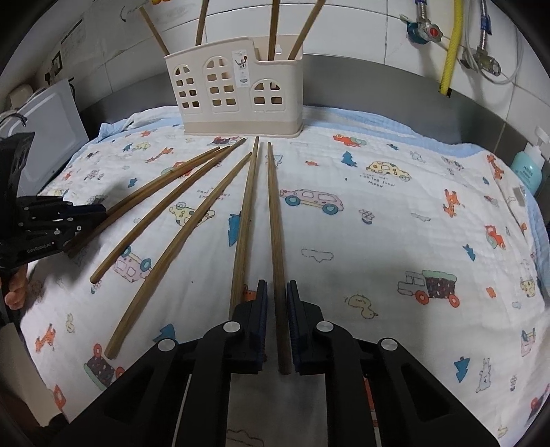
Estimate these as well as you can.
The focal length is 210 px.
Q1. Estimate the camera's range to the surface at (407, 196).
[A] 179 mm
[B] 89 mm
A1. [A] 179 mm

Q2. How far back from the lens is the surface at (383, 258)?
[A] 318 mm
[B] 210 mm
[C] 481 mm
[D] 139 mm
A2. [D] 139 mm

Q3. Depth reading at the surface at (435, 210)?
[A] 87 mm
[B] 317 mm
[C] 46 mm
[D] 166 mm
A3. [D] 166 mm

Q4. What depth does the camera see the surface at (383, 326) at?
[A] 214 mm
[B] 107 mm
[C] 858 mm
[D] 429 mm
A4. [B] 107 mm

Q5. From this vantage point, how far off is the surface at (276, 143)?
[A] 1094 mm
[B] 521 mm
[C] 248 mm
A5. [C] 248 mm

